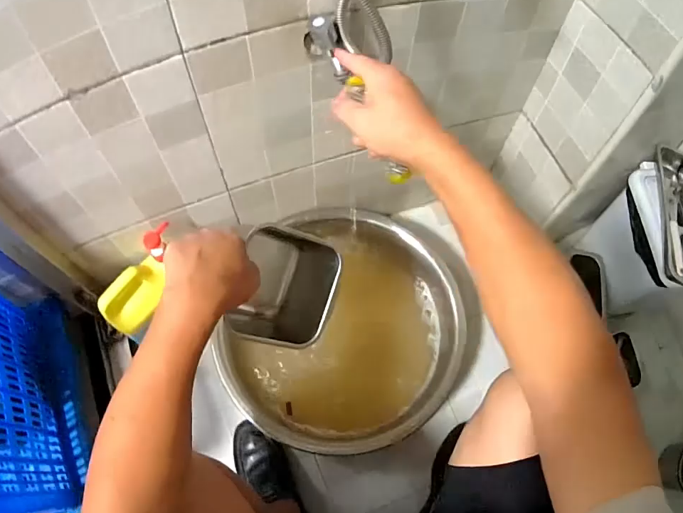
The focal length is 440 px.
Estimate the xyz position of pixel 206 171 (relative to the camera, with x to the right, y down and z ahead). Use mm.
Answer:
(-206, -131, 642)

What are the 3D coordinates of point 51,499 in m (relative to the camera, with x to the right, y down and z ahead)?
(-0.464, 0.390, 0.508)

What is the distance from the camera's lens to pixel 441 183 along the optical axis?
351mm

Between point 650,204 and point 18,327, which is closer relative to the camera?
point 18,327

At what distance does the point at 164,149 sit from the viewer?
562 millimetres

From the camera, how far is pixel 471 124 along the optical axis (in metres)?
0.792

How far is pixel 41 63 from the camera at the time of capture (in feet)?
1.145

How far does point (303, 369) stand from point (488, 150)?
1.931 ft

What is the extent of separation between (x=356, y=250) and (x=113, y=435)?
2.079 ft

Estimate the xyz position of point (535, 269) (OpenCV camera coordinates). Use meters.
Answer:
(0.146, 0.009, 0.307)

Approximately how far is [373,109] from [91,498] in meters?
0.410

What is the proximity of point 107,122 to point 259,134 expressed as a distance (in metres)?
0.222

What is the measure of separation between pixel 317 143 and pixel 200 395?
1.815 feet

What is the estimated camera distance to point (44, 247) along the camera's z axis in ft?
1.967

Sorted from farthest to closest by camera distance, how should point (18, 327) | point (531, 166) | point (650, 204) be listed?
point (531, 166)
point (650, 204)
point (18, 327)

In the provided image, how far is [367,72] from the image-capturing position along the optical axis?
38.0cm

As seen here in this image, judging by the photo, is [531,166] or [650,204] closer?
[650,204]

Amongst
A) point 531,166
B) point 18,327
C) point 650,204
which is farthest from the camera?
point 531,166

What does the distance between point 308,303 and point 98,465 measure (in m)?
0.384

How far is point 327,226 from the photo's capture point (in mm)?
870

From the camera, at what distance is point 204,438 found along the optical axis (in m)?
0.794

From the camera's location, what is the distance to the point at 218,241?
1.402 feet
